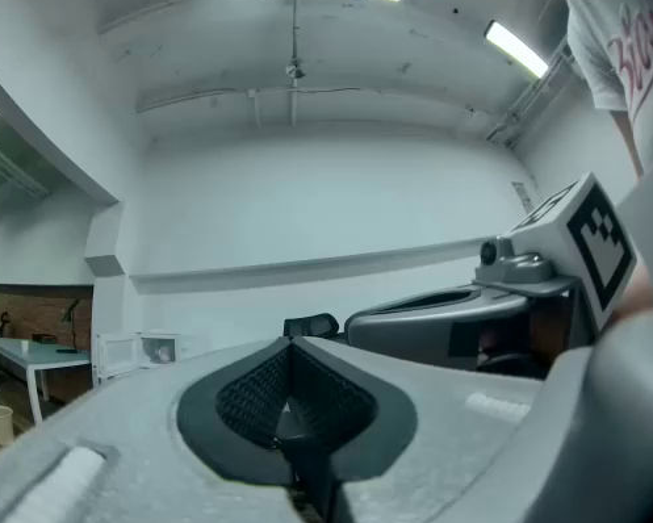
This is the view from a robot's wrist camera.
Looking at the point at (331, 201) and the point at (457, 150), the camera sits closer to the point at (331, 201).
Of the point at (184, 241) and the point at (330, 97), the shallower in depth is the point at (184, 241).
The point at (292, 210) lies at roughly 161 centimeters from the camera.
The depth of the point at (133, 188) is 132 centimeters.
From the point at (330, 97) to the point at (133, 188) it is 231 centimeters.
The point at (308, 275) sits 164 centimeters from the camera.
